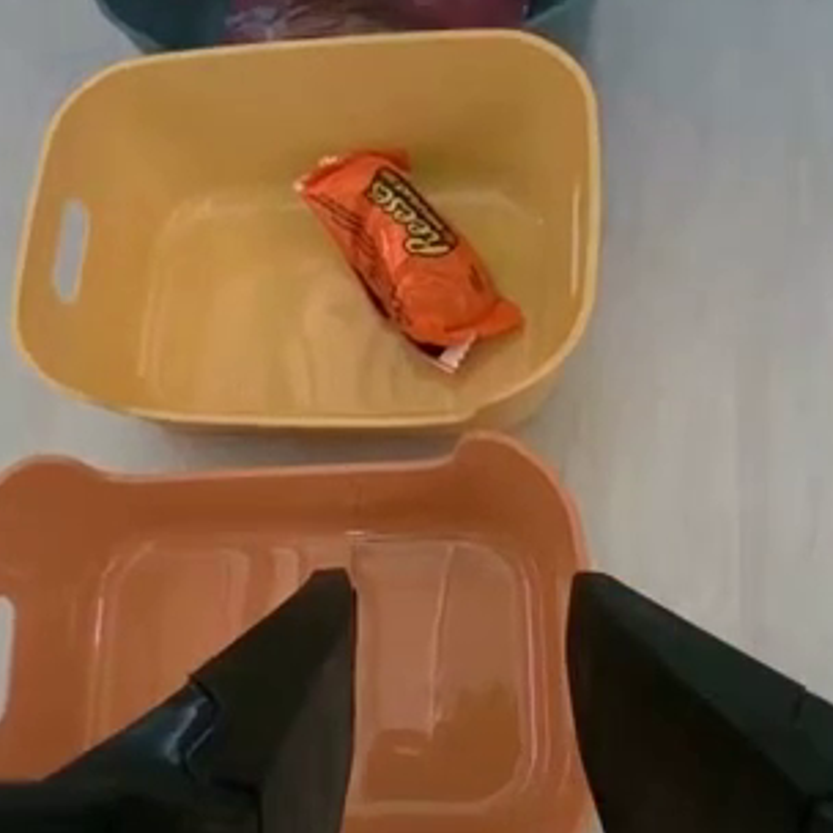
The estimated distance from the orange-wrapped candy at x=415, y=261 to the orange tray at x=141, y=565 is 5 in.
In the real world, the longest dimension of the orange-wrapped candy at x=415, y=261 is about 3 in.
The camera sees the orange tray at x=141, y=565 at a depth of 11 in.
